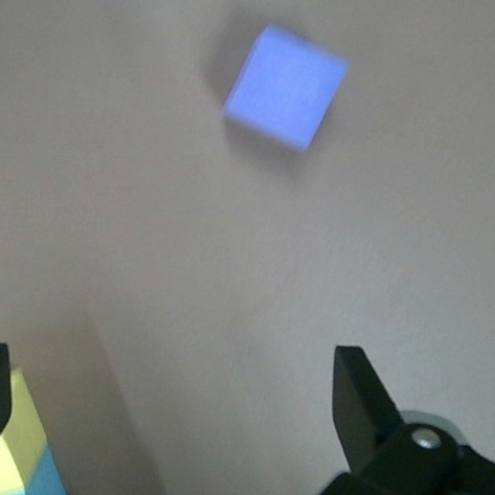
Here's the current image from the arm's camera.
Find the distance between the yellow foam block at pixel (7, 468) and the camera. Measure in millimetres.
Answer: 387
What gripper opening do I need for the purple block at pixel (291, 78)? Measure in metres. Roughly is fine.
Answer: 0.06
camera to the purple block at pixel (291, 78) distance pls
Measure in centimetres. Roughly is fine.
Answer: 36
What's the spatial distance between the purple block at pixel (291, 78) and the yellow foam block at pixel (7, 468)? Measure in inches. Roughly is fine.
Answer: 13
